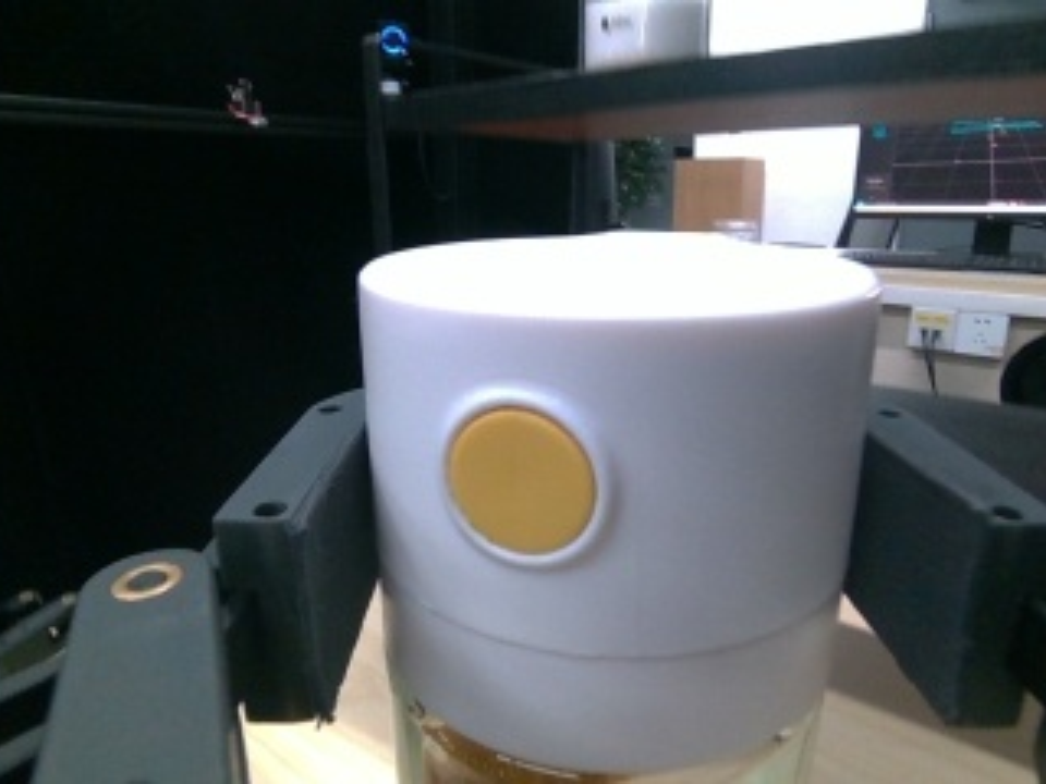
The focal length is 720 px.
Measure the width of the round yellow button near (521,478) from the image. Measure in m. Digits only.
0.014
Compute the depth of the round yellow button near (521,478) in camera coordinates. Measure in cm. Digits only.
6.7
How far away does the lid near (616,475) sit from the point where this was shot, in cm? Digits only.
6.6
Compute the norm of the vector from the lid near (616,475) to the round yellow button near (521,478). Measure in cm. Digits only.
0.9
